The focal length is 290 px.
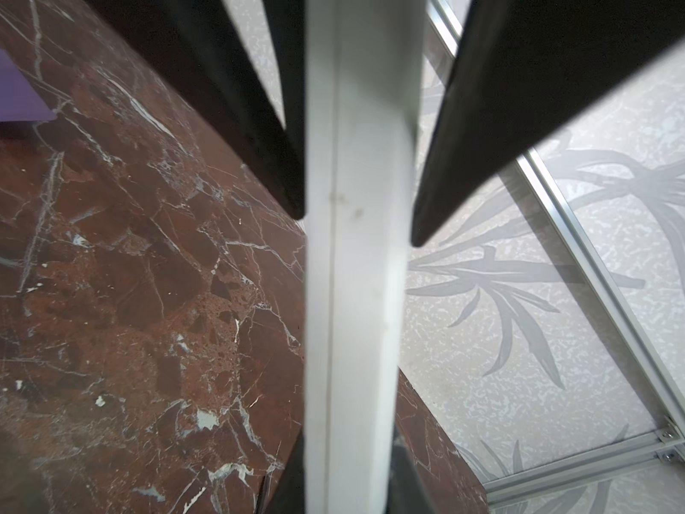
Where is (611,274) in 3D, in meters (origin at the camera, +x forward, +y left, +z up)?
(0.503, -0.472, -0.029)

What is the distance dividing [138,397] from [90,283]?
0.092 m

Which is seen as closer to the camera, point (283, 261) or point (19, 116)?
point (19, 116)

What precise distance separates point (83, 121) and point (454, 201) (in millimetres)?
406

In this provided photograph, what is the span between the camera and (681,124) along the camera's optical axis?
1.413 ft

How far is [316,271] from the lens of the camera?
4.9 cm

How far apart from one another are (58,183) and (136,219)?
0.201 ft

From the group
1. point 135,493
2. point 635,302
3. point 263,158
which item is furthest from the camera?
point 635,302

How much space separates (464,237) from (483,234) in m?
0.033

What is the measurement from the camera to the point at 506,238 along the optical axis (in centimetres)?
53.3

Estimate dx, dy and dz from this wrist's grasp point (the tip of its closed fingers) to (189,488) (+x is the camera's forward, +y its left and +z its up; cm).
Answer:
(11.6, 11.1, -10.6)

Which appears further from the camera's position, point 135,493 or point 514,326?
point 514,326

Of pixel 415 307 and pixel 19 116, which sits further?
pixel 415 307

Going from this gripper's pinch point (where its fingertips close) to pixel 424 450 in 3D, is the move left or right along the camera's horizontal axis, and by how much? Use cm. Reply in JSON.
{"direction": "right", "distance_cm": 14.4}

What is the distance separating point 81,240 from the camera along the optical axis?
0.242 m

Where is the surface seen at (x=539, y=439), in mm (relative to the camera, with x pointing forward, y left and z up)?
(610, -421, -365)

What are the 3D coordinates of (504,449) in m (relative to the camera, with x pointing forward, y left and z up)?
(0.636, -0.360, -0.400)

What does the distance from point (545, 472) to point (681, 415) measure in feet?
0.844

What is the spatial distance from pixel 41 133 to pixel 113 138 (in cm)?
6.7

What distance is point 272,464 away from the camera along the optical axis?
10.63 inches

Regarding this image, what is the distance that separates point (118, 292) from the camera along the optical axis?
243mm

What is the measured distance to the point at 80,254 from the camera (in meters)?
0.236

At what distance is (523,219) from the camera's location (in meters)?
0.518

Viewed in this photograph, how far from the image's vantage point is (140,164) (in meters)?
0.335

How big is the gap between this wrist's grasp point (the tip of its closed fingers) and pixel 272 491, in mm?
225

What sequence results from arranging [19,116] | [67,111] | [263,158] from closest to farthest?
[263,158] → [19,116] → [67,111]

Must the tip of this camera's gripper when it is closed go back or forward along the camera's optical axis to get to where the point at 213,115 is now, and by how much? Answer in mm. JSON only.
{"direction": "back", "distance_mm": 45}
